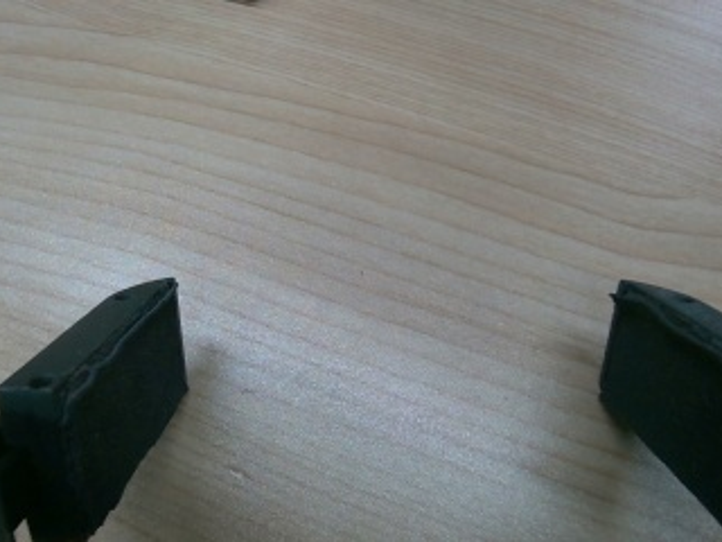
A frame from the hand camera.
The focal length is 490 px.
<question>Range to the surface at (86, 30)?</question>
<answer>It's 0.148 metres away.</answer>
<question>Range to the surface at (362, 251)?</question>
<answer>It's 0.114 metres away.</answer>
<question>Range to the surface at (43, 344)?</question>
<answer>It's 0.103 metres away.</answer>
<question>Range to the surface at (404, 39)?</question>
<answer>It's 0.147 metres away.</answer>
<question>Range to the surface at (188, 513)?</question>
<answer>It's 0.088 metres away.</answer>
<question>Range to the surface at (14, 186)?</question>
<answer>It's 0.121 metres away.</answer>
